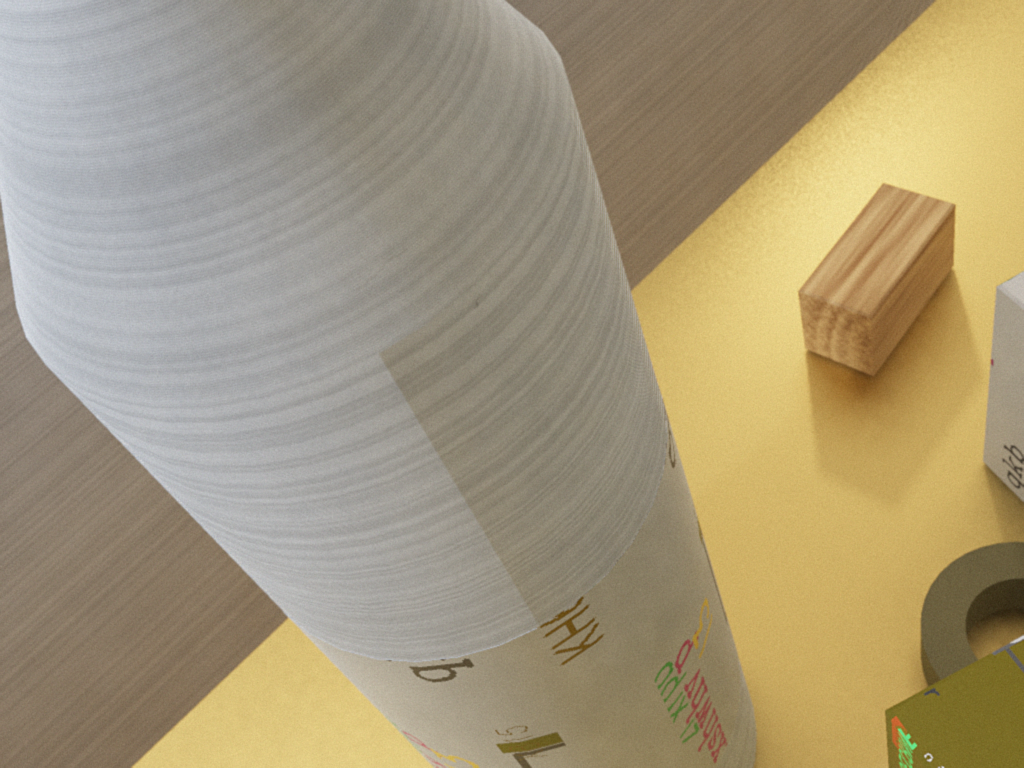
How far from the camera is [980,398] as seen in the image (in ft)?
1.234

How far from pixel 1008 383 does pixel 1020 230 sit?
0.394 feet

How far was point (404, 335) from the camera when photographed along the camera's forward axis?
0.138 m

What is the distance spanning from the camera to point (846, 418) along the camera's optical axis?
38.6 centimetres

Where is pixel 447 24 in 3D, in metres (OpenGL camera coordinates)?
(-0.008, 0.045, -0.141)

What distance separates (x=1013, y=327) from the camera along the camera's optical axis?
30.0 cm

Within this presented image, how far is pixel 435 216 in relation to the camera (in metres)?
0.137

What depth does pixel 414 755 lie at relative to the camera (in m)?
0.355

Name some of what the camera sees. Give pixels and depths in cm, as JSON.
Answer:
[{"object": "block", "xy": [878, 277], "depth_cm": 37.7}]

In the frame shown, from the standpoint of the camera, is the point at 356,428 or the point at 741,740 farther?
the point at 741,740

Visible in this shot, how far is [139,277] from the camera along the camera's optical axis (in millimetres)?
135

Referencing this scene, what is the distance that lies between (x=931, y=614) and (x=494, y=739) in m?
0.152

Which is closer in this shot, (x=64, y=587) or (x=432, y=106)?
(x=432, y=106)

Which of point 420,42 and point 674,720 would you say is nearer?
point 420,42

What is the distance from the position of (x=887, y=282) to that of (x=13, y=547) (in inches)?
18.40

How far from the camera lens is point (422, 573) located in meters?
0.175

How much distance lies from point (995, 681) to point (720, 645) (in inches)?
3.83

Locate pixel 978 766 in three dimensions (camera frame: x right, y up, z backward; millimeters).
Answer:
(70, -58, -169)
